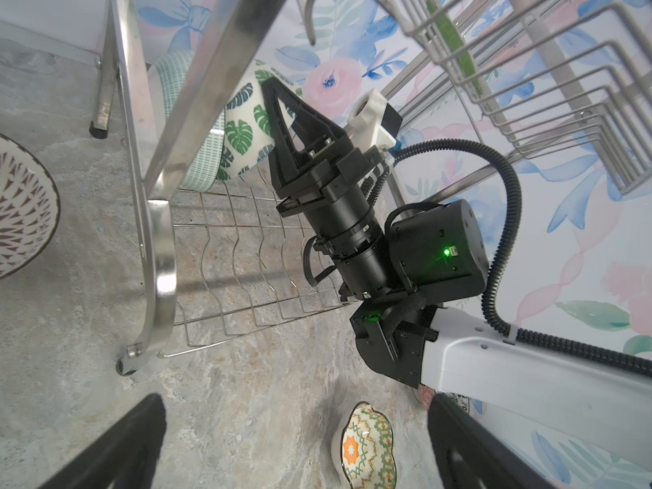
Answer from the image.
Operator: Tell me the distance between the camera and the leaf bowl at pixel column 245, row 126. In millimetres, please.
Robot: 226
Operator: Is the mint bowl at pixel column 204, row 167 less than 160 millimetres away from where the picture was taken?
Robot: no
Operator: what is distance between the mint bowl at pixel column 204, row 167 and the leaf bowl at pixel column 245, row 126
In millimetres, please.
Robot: 47
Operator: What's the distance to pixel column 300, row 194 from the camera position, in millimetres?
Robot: 233
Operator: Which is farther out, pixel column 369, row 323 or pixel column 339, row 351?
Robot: pixel column 339, row 351
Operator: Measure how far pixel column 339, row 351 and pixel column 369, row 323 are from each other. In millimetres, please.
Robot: 169
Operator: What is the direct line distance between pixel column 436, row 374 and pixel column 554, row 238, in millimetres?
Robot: 478
